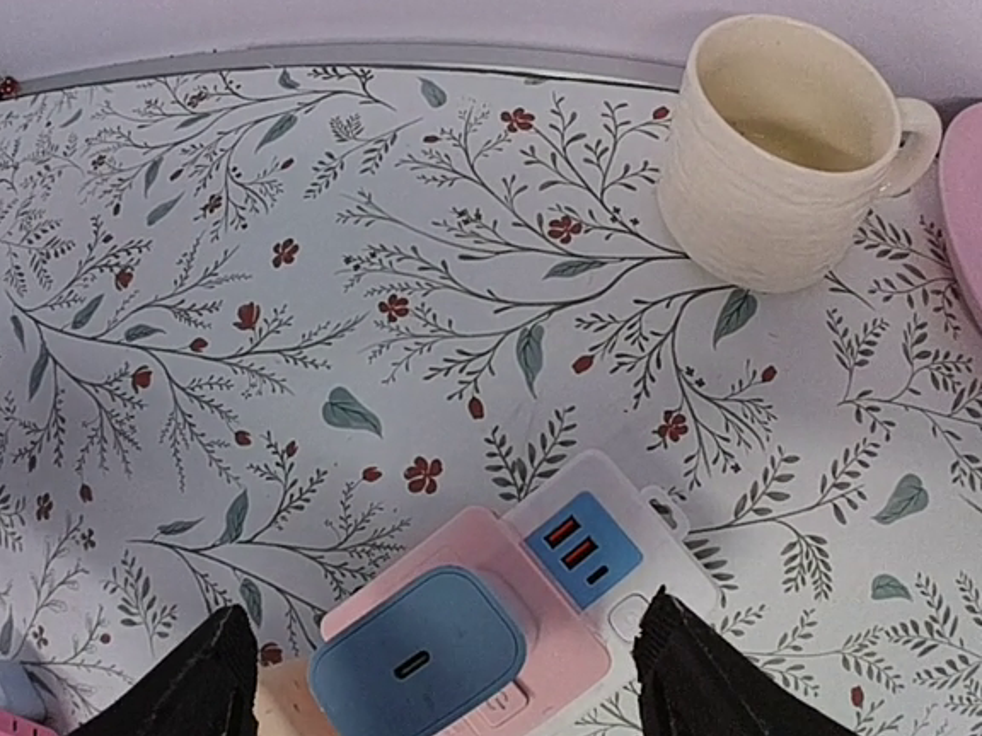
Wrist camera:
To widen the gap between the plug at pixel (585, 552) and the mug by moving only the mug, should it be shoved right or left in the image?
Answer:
right
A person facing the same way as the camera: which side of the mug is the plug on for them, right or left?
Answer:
left
